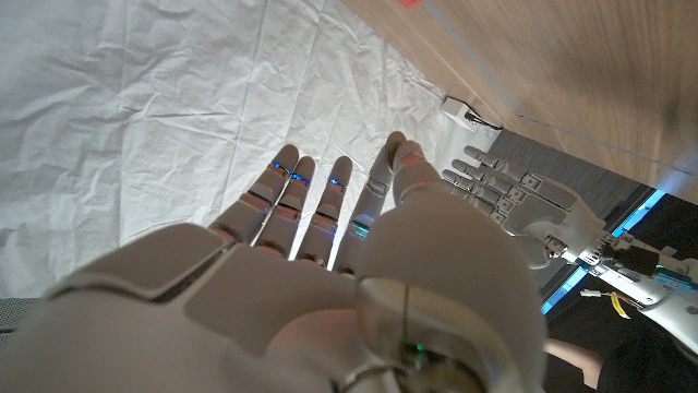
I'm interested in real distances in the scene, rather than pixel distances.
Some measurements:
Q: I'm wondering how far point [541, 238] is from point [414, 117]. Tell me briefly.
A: That's roughly 55.7 centimeters.
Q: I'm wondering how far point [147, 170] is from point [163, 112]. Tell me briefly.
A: That's roughly 12.7 centimeters.
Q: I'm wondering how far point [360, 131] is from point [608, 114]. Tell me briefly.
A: That's roughly 50.8 centimeters.
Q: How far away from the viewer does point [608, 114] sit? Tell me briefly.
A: About 36.1 centimeters.
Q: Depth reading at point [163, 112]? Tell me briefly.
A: About 48.6 centimeters from the camera.
